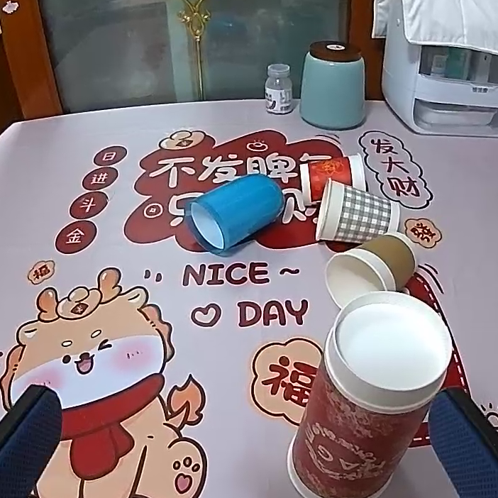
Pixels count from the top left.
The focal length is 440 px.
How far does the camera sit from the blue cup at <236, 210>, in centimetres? 47.9 centimetres.
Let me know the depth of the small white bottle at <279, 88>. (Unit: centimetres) 73.3 centimetres.
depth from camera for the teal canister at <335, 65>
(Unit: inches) 25.0 inches.
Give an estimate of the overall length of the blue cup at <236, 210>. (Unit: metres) 0.115 metres.
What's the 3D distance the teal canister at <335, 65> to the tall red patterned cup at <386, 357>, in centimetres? 57.3 centimetres.
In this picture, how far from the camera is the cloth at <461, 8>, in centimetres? 52.7 centimetres.
